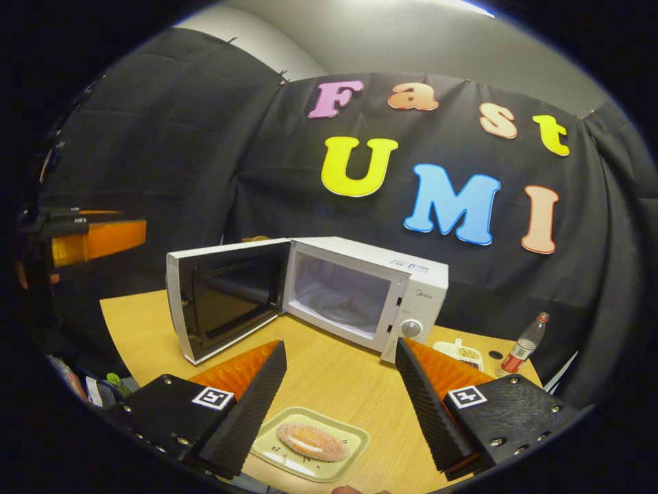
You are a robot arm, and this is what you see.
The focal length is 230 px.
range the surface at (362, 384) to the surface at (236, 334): 287 mm
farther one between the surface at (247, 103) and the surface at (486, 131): The surface at (247, 103)
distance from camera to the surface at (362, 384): 344 mm
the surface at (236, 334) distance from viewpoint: 407 mm
